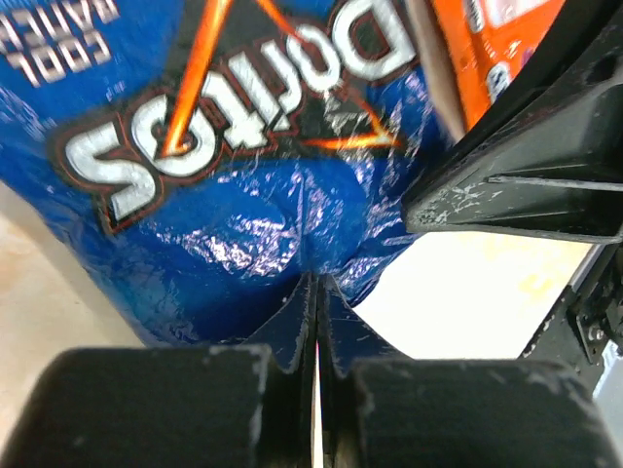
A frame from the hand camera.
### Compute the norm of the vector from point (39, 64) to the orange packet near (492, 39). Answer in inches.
8.9 in.

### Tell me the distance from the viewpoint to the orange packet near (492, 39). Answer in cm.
22.2 cm.

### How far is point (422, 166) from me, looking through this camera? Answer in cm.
16.8 cm.

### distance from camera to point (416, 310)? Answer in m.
0.226 m.

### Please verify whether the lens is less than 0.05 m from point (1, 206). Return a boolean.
False

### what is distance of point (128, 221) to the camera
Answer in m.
0.115 m.

